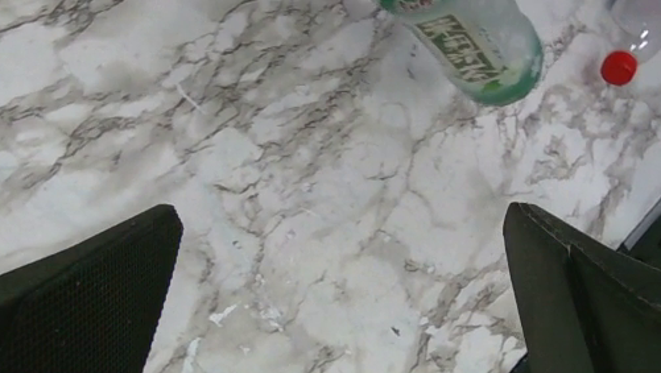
What is the depth value of point (426,361)? Answer in mm. A rough figure will do. Just the number.

425

I'd like the distance from the camera to point (275,104). Answer in mm. A rough figure will do. Just the number.

387

Compare the depth of the red cap at pixel (619,67) and point (326,177). Which is farther?

red cap at pixel (619,67)

